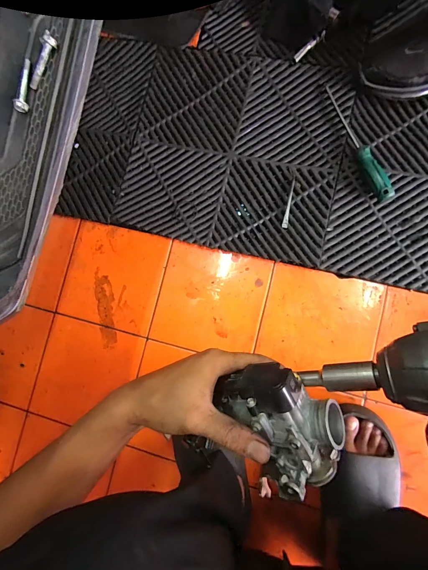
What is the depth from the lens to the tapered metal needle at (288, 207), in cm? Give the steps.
Edges: (294, 178), (283, 229)
Actual size across the view ≈ 9.7 cm
Size in pixels = √((294 − 283)² + (229 − 178)²) = 52 px
Focal length ≈ 280 px
Distance = focal length × actual size / size in pixels = 280 × 9.7 / 52 = 52.2 cm
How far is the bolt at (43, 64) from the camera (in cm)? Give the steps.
Edges: (49, 31), (35, 91)
Actual size across the view ≈ 5.6 cm
Size in pixels = √((49 − 35)² + (91 − 31)²) = 62 px
Distance = focal length × actual size / size in pixels = 280 × 5.6 / 62 = 25.3 cm
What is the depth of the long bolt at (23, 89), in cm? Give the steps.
Edges: (26, 58), (23, 114)
Actual size across the view ≈ 5.1 cm
Size in pixels = √((26 − 23)² + (114 − 58)²) = 56 px
Distance = focal length × actual size / size in pixels = 280 × 5.1 / 56 = 25.5 cm
